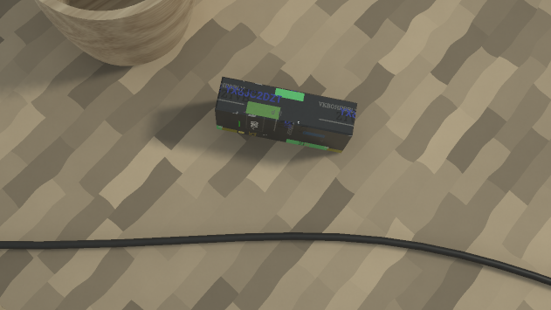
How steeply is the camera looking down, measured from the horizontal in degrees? 75
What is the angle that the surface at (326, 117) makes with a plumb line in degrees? 90
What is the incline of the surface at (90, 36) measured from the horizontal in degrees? 88
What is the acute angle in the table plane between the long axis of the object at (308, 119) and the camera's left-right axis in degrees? 10
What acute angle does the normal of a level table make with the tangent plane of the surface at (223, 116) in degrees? 0
